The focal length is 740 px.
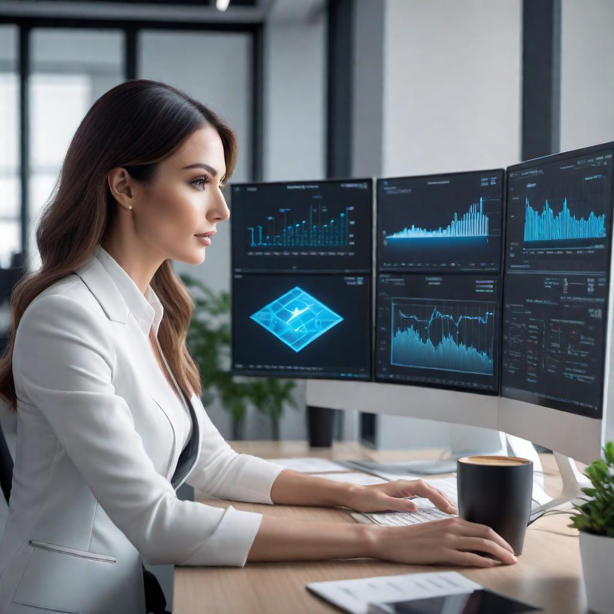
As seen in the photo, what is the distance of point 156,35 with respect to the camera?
4543 mm

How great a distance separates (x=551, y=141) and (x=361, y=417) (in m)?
1.65

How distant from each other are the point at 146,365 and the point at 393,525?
48cm

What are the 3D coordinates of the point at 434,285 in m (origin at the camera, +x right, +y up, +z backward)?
(0.26, 0.04, -1.54)

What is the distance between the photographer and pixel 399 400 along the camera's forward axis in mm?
1622

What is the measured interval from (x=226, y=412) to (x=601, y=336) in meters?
3.59

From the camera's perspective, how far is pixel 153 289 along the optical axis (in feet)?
5.08

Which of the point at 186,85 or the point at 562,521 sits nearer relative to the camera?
the point at 562,521

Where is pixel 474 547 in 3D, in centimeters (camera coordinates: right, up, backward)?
(23, -32, -100)

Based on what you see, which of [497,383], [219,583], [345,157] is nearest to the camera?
[219,583]

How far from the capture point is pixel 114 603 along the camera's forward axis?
1109 mm

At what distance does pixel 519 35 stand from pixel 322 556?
2.40 meters

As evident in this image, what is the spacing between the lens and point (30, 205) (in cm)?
448

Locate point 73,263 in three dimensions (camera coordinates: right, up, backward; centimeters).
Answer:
(-39, 7, -123)

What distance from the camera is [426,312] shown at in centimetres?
156

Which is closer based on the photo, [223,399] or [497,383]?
[497,383]

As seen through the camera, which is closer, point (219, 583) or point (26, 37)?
point (219, 583)

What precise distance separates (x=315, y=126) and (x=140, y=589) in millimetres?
3672

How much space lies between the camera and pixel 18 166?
176 inches

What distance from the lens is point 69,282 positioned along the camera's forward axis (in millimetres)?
1192

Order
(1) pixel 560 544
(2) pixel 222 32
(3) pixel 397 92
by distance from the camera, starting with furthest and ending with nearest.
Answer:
(2) pixel 222 32 > (3) pixel 397 92 > (1) pixel 560 544

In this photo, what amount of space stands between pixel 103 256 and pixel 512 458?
0.75m

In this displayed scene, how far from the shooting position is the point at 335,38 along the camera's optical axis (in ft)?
12.9
